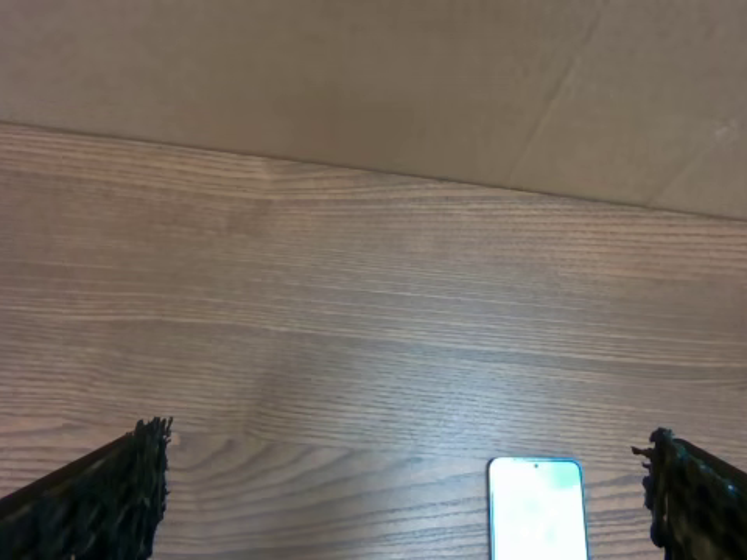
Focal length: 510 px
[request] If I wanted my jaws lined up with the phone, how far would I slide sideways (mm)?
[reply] right by 99
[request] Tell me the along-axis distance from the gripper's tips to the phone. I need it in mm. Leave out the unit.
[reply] 215
